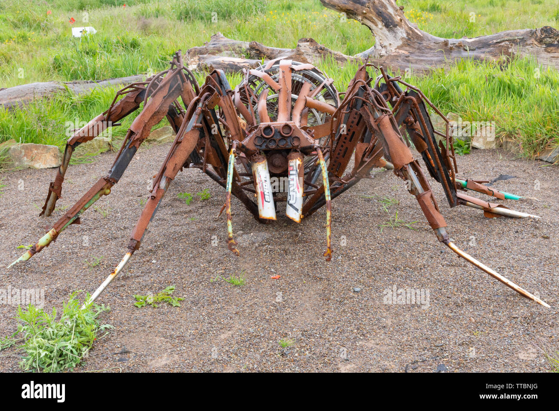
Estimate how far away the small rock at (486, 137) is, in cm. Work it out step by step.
Edges: (484, 121), (484, 149)
True size: about 32.3 cm
Apparent size = 149 - 121 = 28 px
Focal length: about 470 px
Depth = focal length * true size / apparent size = 470 * 32.3 / 28 = 542.2 cm
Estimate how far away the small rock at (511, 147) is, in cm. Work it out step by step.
Edges: (502, 143), (521, 149)
True size: about 22.7 cm
Apparent size = sqrt((521 - 502)^2 + (149 - 143)^2) = 20 px
Depth = focal length * true size / apparent size = 470 * 22.7 / 20 = 533.5 cm
